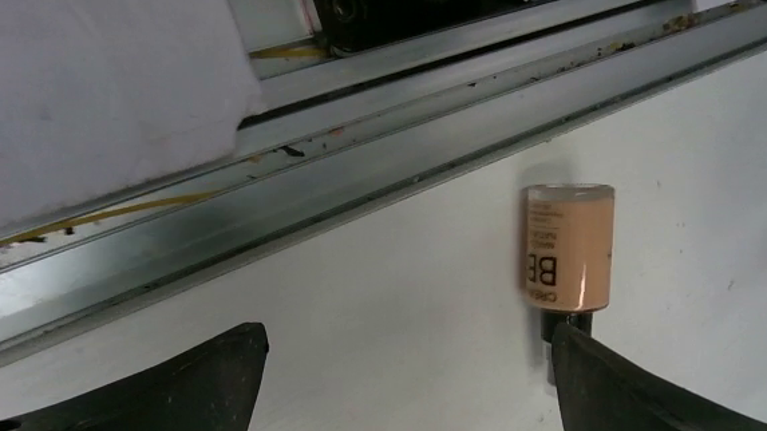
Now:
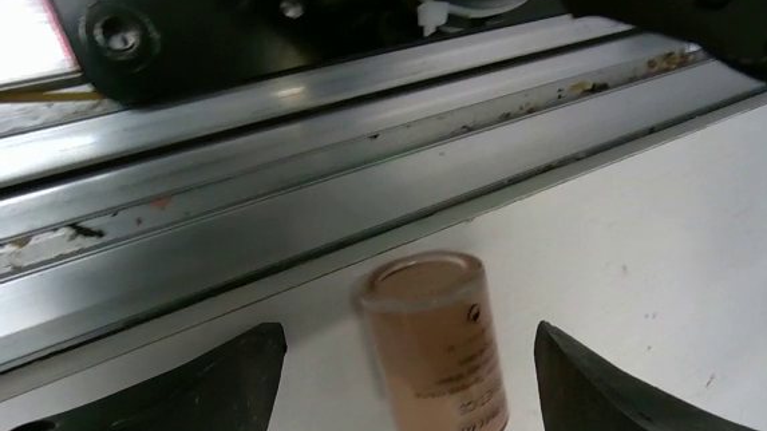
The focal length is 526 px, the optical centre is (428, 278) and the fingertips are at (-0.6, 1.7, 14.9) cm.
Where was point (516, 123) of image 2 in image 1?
[569, 74]
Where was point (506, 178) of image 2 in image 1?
[563, 117]
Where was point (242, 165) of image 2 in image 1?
[396, 102]
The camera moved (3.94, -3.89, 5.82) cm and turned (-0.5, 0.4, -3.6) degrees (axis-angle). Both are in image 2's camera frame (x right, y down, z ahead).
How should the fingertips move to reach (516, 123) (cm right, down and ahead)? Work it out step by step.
Same point in image 1: (569, 74)
Lens distortion: small
With the camera's turn undone = (569, 74) rotated by (0.5, -0.4, 3.6) degrees = (578, 78)
Shift in x = 578 - 516 = 62 px
Pixels from centre = 578 - 428 = 150 px
Depth = (focal length * move right - pixels from centre * move ahead) / shift = (526 * 3.94 - 150 * 5.82) / 62 = (2072.44 - 873) / 62 = 1199.44 / 62 = 19.3 cm
Right of the camera = (x - centre x) * depth / focal length = (516 - 428) * 19.3 / 526 = 3.2 cm
Down from the camera = (y - centre y) * depth / focal length = (123 - 278) * 19.3 / 526 = -5.7 cm
From the fingertips = (right, down, depth) - fingertips = (3.2, -5.7, 19.3) - (-0.6, 1.7, 14.9) = (3.8, -7.4, 4.4) cm
Would closing now pinch that exact spot? no
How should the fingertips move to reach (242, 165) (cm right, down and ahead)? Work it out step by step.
Same point in image 1: (396, 102)
Lens distortion: small
With the camera's turn undone = (396, 102) rotated by (0.5, -0.4, 3.6) degrees = (404, 95)
Shift in x = 404 - 242 = 162 px
Pixels from centre = 404 - 428 = -24 px
Depth = (focal length * move right - pixels from centre * move ahead) / shift = (526 * 3.94 - (-24) * 5.82) / 162 = (2072.44 - (-139.68)) / 162 = 2212.12 / 162 = 13.7 cm
Right of the camera = (x - centre x) * depth / focal length = (242 - 428) * 13.7 / 526 = -4.8 cm
Down from the camera = (y - centre y) * depth / focal length = (165 - 278) * 13.7 / 526 = -2.9 cm
From the fingertips = (right, down, depth) - fingertips = (-4.8, -2.9, 13.7) - (-0.6, 1.7, 14.9) = (-4.2, -4.6, -1.2) cm
Would closing now pinch that exact spot? no
